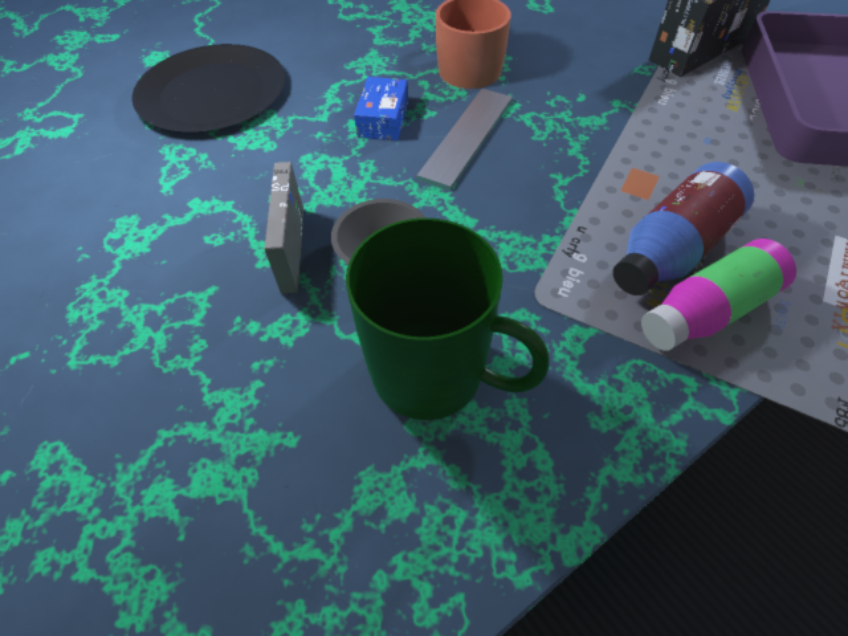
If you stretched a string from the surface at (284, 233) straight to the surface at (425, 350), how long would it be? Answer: 0.17 metres
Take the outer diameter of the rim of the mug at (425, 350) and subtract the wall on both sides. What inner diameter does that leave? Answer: 0.09 metres
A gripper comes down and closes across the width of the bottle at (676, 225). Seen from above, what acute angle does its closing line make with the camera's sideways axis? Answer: 47°
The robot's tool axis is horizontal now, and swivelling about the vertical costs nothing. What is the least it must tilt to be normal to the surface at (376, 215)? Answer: 45°
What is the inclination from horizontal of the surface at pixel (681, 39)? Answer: 90°
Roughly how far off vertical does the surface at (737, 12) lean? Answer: 0°
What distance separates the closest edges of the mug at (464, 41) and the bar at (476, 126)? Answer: 0.01 metres
